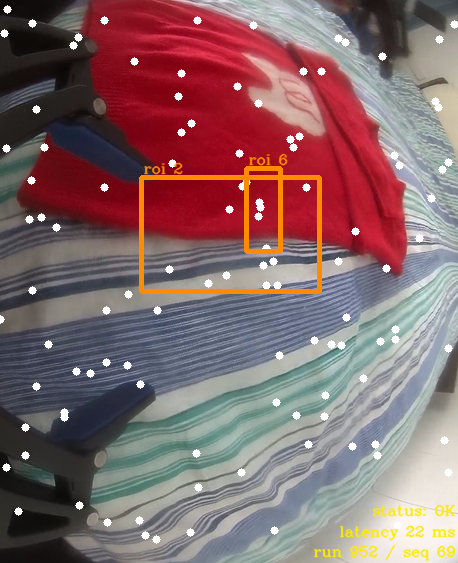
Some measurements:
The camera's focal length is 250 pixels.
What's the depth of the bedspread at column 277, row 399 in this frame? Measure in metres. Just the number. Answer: 0.166
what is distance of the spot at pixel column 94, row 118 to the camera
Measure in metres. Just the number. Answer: 0.059
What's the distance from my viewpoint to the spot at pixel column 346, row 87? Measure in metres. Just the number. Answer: 0.321
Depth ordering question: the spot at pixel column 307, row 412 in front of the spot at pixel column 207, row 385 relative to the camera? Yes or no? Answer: No
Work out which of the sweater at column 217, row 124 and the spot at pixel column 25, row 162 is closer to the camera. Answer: spot at pixel column 25, row 162
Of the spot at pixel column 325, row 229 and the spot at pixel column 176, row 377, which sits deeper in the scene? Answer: spot at pixel column 325, row 229
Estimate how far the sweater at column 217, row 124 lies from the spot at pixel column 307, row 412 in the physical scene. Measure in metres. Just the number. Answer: 0.238
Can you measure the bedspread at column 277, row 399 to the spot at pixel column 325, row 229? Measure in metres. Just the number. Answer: 0.148
